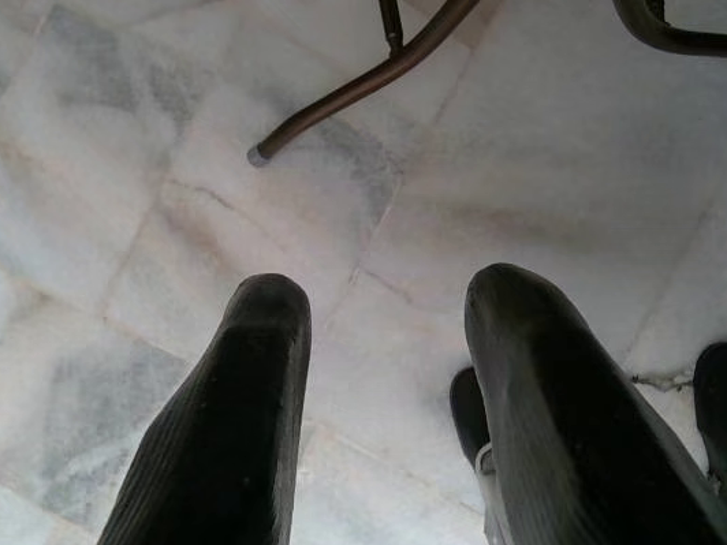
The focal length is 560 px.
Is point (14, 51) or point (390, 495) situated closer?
point (390, 495)

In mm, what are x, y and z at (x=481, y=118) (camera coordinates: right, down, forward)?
(141, -184, 687)

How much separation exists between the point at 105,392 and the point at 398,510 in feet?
1.278

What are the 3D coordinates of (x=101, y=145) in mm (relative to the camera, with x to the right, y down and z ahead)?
(-347, -168, 751)

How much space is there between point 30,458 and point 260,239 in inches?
16.07

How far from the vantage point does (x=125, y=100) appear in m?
0.753

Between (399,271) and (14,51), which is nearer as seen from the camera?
(399,271)

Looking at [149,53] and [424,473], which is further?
[149,53]

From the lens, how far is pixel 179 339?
2.324ft

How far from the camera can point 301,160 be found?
2.332ft

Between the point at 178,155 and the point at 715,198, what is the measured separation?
2.111 feet

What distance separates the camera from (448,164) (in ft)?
2.255

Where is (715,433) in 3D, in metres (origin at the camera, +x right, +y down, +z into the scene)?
(0.375, 0.172, 0.615)

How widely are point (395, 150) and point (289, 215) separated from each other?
152 millimetres

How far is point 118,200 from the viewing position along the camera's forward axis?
73.8cm

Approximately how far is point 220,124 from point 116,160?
0.485 ft

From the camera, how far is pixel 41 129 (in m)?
0.768

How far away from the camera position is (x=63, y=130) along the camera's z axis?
2.501ft

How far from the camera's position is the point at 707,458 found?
0.634 metres

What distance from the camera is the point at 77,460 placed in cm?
71.4
